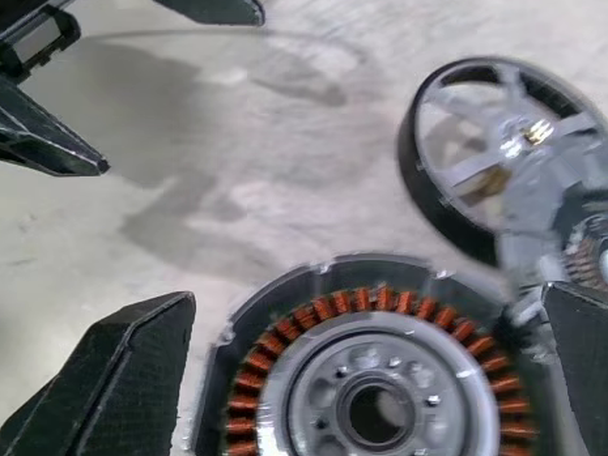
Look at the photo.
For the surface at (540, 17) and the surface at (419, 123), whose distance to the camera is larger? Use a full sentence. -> Comparing how far the surface at (540, 17) and the surface at (419, 123) are from the camera, the farther is the surface at (540, 17).
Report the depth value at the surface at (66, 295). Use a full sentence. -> The range from the camera to the surface at (66, 295) is 18.3 cm.
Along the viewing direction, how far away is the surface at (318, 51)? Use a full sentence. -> The depth at the surface at (318, 51) is 25.5 cm.
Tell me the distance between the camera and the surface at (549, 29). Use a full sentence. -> From the lens, the surface at (549, 29) is about 24.8 cm away.
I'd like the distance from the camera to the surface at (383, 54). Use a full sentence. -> The range from the camera to the surface at (383, 54) is 24.8 cm.
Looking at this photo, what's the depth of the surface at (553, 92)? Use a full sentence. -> From where the picture was taken, the surface at (553, 92) is about 19.9 cm away.
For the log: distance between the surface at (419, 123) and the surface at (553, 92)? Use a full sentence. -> The distance from the surface at (419, 123) to the surface at (553, 92) is 6.1 cm.
